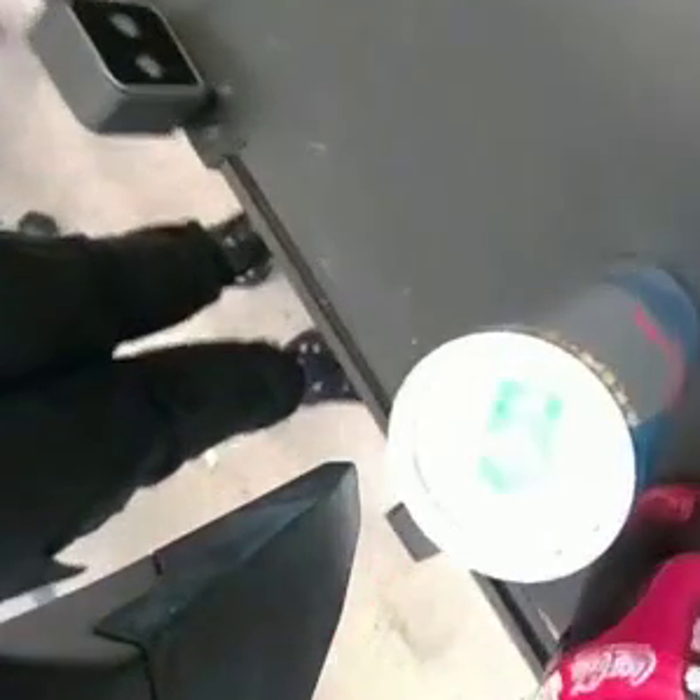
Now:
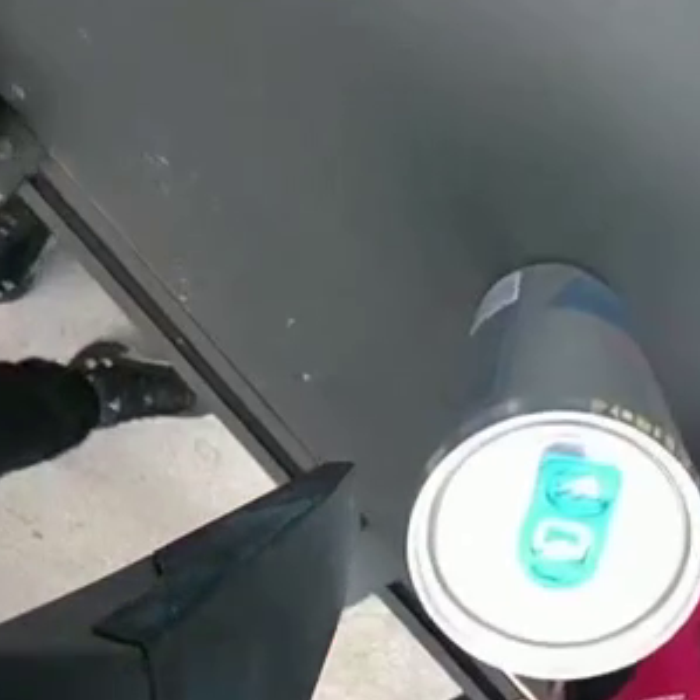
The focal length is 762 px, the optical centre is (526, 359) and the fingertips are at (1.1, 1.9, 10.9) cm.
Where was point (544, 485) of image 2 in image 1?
[502, 399]
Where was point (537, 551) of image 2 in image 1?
[493, 456]
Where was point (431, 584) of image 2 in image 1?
[410, 473]
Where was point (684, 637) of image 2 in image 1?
[673, 602]
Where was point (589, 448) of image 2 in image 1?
[542, 372]
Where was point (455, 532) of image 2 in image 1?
[431, 431]
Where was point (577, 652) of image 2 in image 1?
[523, 555]
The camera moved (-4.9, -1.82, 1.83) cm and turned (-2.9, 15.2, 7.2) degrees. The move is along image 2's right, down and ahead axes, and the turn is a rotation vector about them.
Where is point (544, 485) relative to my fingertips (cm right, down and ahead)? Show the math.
In image 1: (502, 399)
Lens distortion: small
Without the rotation = (502, 399) rotated by (2.9, -15.2, -7.2) degrees = (297, 377)
Disparity in x = 297 − 544 = -247 px
Pixels from centre = 297 − 526 = -229 px
Depth = (focal length × move right − pixels from centre × move ahead) / disparity = (762 × (-4.9) − (-229) × 1.83) / (-247) = (-3733.8 − (-419.07)) / (-247) = -3314.73 / (-247) = 13.4 cm
Right of the camera = (x − centre x) × depth / focal length = (544 − 526) × 13.4 / 762 = 0.3 cm
Down from the camera = (y − centre y) × depth / focal length = (485 − 359) × 13.4 / 762 = 2.2 cm
From the fingertips = (right, down, depth) − fingertips = (0.3, 2.2, 13.4) − (1.1, 1.9, 10.9) = (-0.8, 0.3, 2.5) cm
Between the fingers? no
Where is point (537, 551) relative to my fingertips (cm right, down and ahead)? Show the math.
In image 1: (493, 456)
Lens distortion: small
Without the rotation = (493, 456) rotated by (2.9, -15.2, -7.2) degrees = (295, 437)
Disparity in x = 295 − 537 = -242 px
Pixels from centre = 295 − 526 = -231 px
Depth = (focal length × move right − pixels from centre × move ahead) / disparity = (762 × (-4.9) − (-231) × 1.83) / (-242) = (-3733.8 − (-422.73)) / (-242) = -3311.07 / (-242) = 13.7 cm
Right of the camera = (x − centre x) × depth / focal length = (537 − 526) × 13.7 / 762 = 0.2 cm
Down from the camera = (y − centre y) × depth / focal length = (551 − 359) × 13.7 / 762 = 3.5 cm
From the fingertips = (right, down, depth) − fingertips = (0.2, 3.5, 13.7) − (1.1, 1.9, 10.9) = (-0.9, 1.6, 2.8) cm
Between the fingers? no
